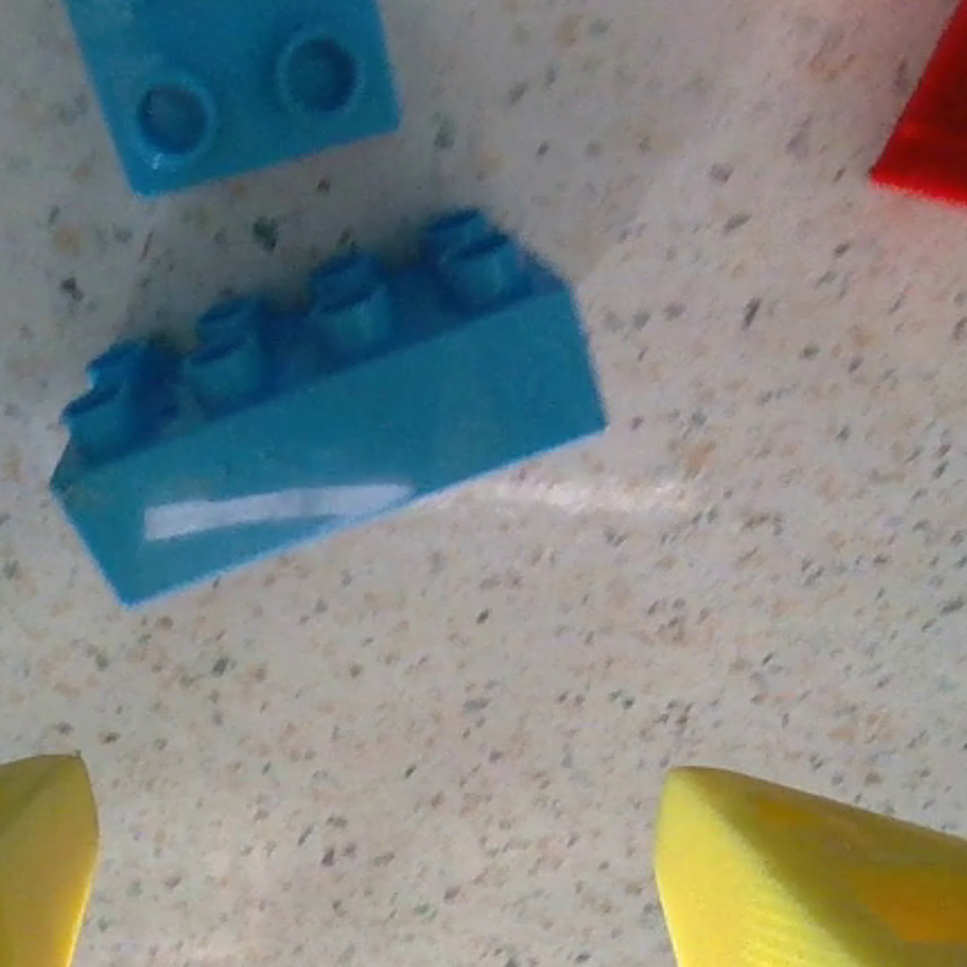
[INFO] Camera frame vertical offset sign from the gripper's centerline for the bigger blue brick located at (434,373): Up.
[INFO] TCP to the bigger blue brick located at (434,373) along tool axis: 0.026 m.
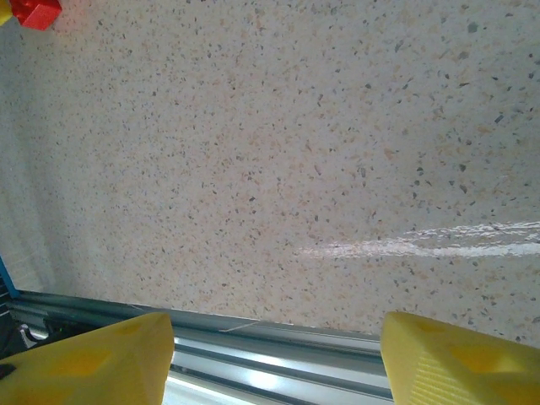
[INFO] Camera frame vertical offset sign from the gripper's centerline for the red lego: Up.
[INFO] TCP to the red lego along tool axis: 0.241 m.
